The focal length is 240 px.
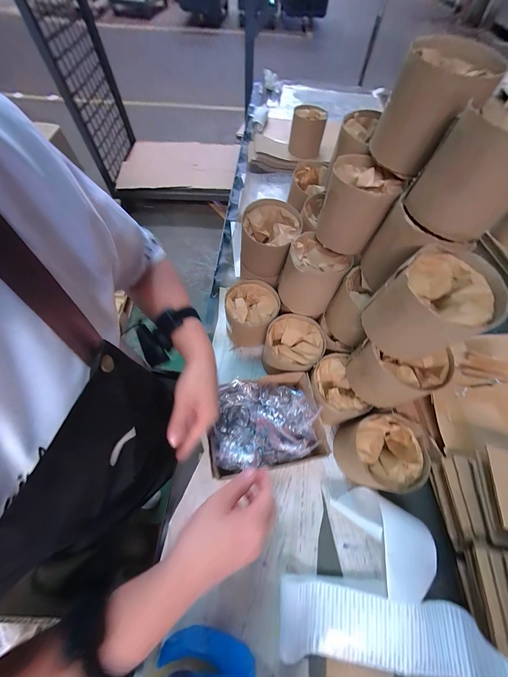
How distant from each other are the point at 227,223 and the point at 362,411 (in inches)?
26.00

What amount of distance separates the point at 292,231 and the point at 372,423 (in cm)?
39.0

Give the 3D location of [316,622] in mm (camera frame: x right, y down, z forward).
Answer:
(94, 424, 361)

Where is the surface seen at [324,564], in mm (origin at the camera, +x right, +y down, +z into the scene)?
(119, 383, 410)

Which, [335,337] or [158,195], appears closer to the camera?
[335,337]

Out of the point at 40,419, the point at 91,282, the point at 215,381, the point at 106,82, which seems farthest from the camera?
the point at 106,82

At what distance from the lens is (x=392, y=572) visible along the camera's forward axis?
14.99 inches

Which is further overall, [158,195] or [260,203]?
[158,195]

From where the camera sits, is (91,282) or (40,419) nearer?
(40,419)

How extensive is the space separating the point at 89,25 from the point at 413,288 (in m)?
2.722

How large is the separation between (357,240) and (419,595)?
1.905 ft

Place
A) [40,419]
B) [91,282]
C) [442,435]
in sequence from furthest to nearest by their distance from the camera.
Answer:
[442,435] > [91,282] > [40,419]

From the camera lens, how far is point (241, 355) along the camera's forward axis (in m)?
0.580

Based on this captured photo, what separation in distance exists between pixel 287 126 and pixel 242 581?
1546mm

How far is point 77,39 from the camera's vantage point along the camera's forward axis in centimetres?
158.9

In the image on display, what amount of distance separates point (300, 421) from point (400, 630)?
325 millimetres

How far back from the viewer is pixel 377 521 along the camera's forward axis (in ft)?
1.286

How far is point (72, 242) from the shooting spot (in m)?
0.181

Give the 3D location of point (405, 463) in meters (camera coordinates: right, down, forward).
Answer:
(0.247, 0.204, 0.395)

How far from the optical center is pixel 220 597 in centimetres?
38.5

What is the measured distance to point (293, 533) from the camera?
423 millimetres

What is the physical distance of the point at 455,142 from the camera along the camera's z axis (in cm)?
29.9

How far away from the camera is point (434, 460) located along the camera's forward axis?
45.7cm
